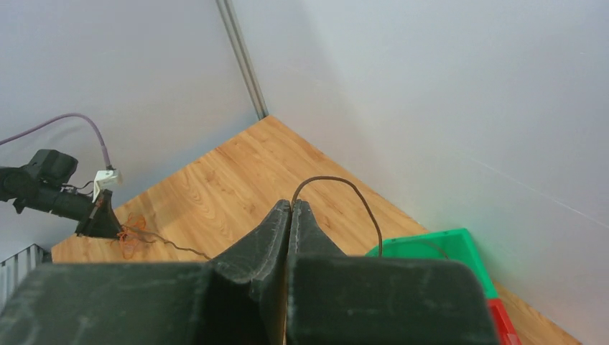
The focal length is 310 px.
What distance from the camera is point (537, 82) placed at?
30.7cm

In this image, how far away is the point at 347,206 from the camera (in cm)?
70.0

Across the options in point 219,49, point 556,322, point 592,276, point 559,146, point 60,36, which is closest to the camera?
point 559,146

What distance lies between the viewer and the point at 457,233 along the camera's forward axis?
523 mm

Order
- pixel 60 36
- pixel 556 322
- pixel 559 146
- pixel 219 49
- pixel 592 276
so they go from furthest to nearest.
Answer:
pixel 219 49, pixel 60 36, pixel 556 322, pixel 592 276, pixel 559 146

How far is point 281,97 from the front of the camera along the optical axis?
0.845m

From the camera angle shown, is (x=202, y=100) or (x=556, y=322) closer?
(x=556, y=322)

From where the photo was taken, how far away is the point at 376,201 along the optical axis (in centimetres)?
69.5

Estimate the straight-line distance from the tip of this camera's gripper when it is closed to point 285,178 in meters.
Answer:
0.648

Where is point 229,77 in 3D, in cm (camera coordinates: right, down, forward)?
(-20.9, -27.2, 89.6)

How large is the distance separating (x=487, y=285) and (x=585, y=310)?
116mm

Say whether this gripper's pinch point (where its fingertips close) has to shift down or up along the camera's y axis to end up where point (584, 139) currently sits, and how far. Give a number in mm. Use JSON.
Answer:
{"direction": "up", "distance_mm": 49}

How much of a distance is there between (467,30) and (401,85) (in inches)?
5.21

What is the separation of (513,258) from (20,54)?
38.18 inches

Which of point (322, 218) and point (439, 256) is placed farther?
point (322, 218)

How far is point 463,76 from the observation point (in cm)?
37.0

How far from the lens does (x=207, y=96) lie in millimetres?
888

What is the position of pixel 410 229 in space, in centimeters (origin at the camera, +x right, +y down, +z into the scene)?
(22.4, 12.1, 63.0)

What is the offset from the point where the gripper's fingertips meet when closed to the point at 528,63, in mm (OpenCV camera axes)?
(233, -125, 155)

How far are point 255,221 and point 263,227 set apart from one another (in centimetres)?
63.4

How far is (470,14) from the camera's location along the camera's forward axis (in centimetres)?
32.4

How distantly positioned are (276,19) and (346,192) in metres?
0.409

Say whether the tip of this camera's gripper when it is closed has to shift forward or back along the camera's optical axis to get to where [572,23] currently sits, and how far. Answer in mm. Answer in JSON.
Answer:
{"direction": "forward", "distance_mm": 112}

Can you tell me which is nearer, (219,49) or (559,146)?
(559,146)

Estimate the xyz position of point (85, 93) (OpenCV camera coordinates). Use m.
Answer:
(-0.500, -0.178, 0.705)

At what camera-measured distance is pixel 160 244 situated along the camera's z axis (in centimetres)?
73.0

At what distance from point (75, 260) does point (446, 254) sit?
84.7 cm
